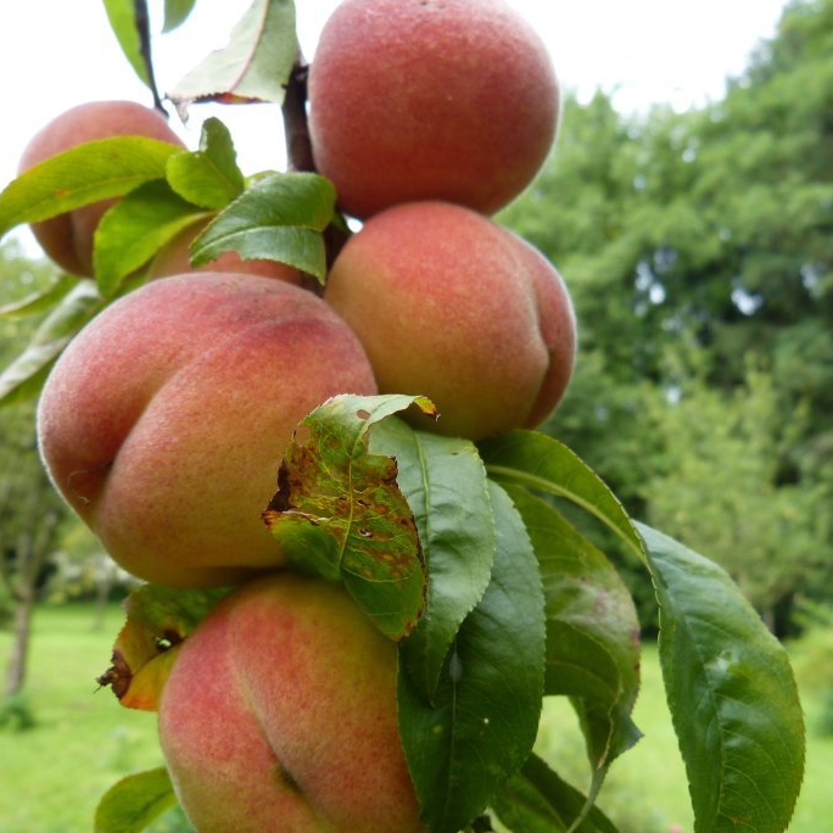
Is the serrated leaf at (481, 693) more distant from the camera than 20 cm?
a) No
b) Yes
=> b
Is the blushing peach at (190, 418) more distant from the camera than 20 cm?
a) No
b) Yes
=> b
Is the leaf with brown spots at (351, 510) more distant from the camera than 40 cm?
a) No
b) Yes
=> a
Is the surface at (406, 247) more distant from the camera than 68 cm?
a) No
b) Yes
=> a
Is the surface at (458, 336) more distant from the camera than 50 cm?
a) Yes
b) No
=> b
